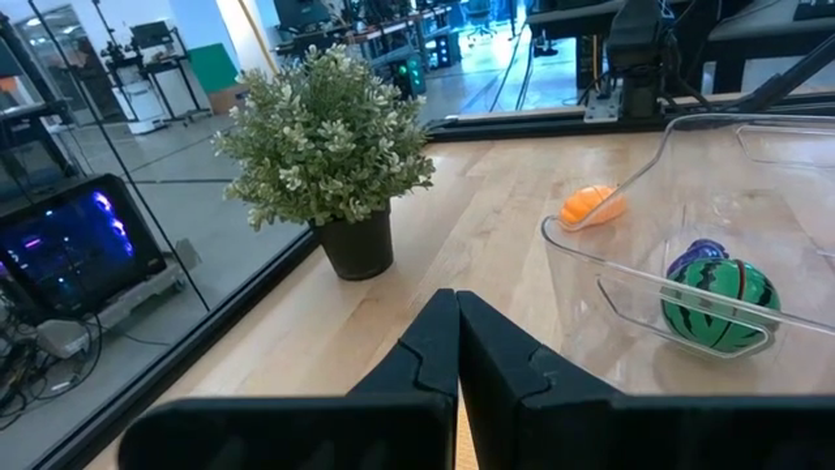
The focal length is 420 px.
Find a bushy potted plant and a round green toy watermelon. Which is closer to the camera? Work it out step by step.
Bushy potted plant: pixel (326, 139), depth ≈ 33.1 cm
Round green toy watermelon: pixel (728, 278), depth ≈ 25.2 cm
Compare the depths: 25.2 < 33.1
Closer to the camera: round green toy watermelon
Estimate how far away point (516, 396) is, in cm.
6.1
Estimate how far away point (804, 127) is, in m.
0.56
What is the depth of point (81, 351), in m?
1.89
